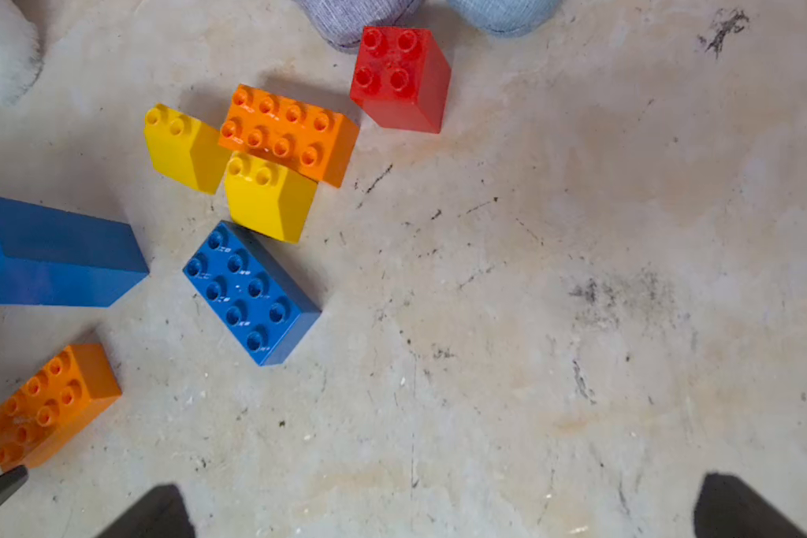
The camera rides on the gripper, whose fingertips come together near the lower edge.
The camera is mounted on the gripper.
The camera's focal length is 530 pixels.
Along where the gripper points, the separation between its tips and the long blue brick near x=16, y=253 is 0.132 metres.
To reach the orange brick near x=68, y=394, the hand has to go left.
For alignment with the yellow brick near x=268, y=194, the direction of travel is left.
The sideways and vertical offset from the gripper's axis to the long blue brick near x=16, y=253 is 0.181 metres to the left and 0.023 metres down.
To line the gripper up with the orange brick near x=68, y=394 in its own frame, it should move 0.190 metres to the left and 0.106 metres down.
